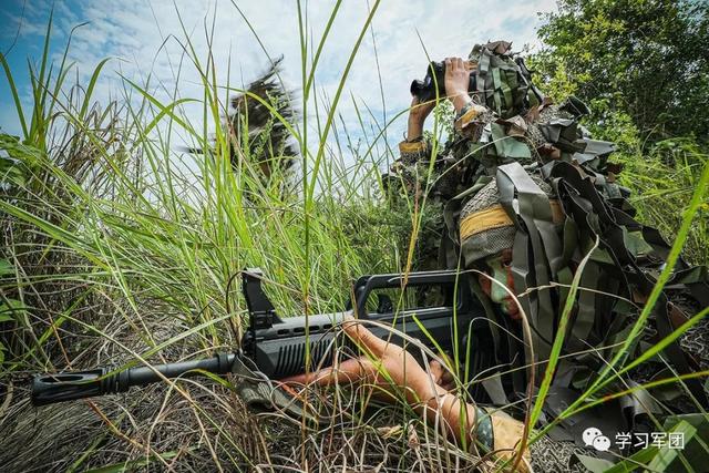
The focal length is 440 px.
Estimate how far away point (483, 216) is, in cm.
71.1
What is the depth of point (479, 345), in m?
0.76
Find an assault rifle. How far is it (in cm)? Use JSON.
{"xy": [291, 339], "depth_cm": 54.4}
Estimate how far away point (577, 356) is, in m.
0.63
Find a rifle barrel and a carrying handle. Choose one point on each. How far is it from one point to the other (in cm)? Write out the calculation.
Rifle barrel: at (119, 380), depth ≈ 43.5 cm
Carrying handle: at (410, 281), depth ≈ 64.5 cm
Gap in the image plane ≈ 32.0 cm
Depth gap = 64.5 - 43.5 = 21.0 cm
Total distance = √(gap in the image plane² + depth gap²) = √(32.0² + 21.0²) = 38.3 cm
